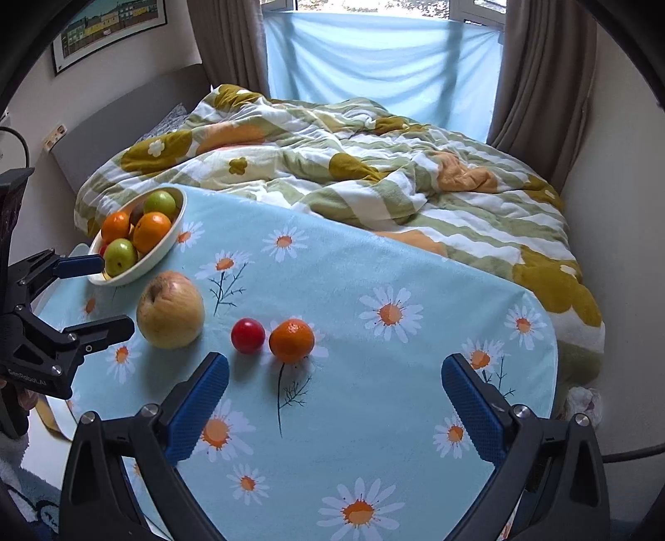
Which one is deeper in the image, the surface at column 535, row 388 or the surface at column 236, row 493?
surface at column 535, row 388
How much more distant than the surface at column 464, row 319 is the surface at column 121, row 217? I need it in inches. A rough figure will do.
2
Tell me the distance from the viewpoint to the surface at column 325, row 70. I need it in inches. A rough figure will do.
42
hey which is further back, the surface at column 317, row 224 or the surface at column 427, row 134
surface at column 427, row 134
